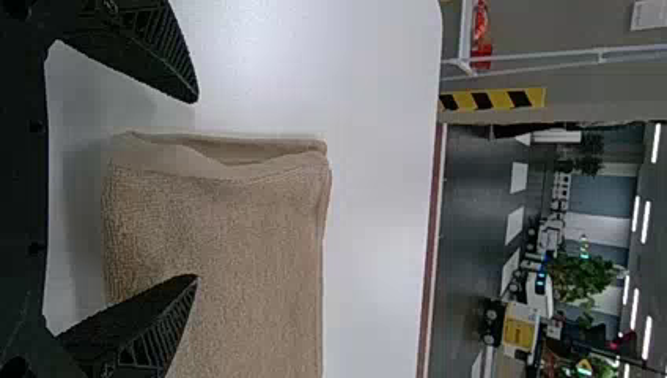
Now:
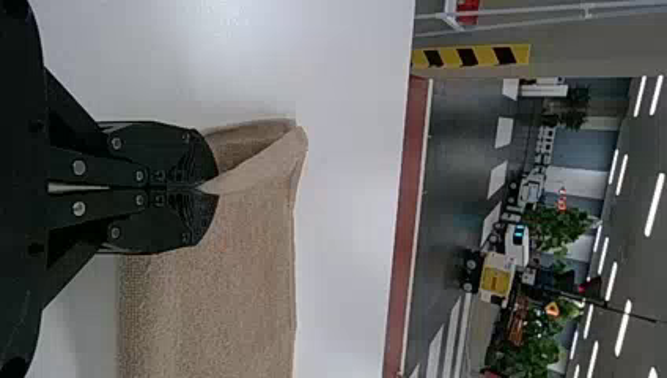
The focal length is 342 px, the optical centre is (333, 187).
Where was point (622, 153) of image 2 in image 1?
[643, 200]
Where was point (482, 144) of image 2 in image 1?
[497, 188]
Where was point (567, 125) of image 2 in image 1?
[582, 171]
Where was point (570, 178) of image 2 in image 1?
[590, 225]
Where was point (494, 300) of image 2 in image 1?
[519, 354]
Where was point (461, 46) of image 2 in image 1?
[475, 90]
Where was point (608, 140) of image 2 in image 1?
[627, 187]
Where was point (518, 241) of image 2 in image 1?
[540, 291]
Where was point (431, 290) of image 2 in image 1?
[450, 342]
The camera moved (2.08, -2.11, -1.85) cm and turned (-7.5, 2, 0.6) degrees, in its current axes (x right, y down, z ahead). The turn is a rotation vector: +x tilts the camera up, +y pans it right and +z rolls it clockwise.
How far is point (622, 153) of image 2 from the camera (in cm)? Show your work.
Match in image 1: (643, 200)
Lens distortion: small
With the camera's turn undone = (643, 200) rotated by (7.5, -2, -0.6) degrees = (623, 152)
Parallax in x = 623 − 622 = 1 px, too small to triangulate
Depth by eye ≈ 1029.7 cm
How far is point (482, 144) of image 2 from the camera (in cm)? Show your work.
Match in image 1: (497, 188)
Lens distortion: small
With the camera's turn undone = (497, 188) rotated by (7.5, -2, -0.6) degrees = (484, 142)
Parallax in x = 484 − 482 = 2 px, too small to triangulate
Depth by eye ≈ 528.7 cm
